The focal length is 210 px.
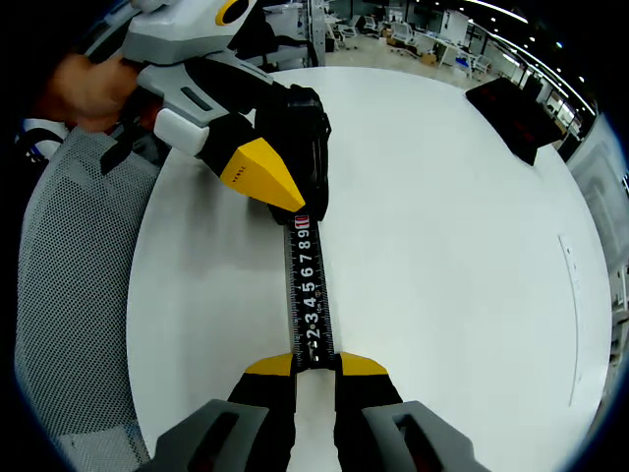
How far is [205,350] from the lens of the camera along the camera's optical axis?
12.7 cm

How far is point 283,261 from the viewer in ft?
0.50

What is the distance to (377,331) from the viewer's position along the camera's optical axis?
5.10 inches

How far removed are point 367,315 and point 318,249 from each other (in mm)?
56

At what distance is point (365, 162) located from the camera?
0.19 meters

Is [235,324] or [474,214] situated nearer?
[235,324]

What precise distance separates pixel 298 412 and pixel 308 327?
0.218ft

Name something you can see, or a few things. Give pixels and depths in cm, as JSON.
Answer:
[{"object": "case", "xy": [301, 139], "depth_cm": 11.3}, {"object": "blade", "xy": [307, 295], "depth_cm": 11.9}]

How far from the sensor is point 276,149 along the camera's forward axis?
4.60 inches

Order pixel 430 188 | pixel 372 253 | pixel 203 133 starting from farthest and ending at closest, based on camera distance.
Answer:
1. pixel 430 188
2. pixel 372 253
3. pixel 203 133

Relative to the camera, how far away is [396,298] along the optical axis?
0.451 ft

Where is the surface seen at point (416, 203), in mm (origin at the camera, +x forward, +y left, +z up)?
(166, -88, 42)

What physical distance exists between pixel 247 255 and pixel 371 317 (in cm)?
10.3

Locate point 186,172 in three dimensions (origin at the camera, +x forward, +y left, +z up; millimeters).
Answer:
(202, 158, 94)

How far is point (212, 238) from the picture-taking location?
16.3cm

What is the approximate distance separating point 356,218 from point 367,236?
0.02 m

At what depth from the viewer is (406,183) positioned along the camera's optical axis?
17.5cm

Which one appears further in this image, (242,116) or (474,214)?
(474,214)
